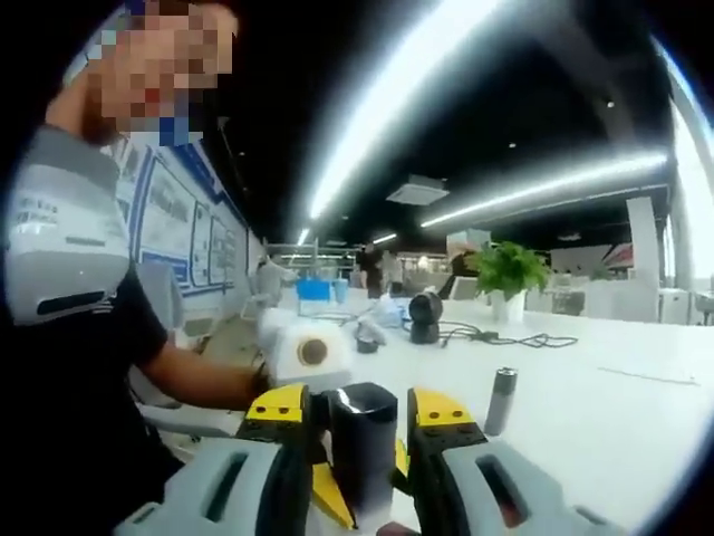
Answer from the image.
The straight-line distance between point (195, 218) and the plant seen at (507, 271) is 2.91 meters.
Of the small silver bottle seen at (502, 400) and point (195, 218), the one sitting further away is point (195, 218).
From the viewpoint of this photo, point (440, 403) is 0.08 meters away.
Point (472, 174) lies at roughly 3.27 meters from the camera.
